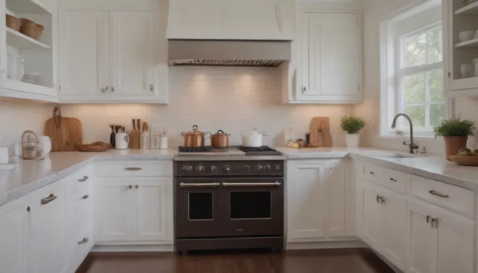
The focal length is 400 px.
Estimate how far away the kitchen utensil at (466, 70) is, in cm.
260.2
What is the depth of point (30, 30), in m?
3.107
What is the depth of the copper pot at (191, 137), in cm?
395.1
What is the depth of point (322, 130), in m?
4.324
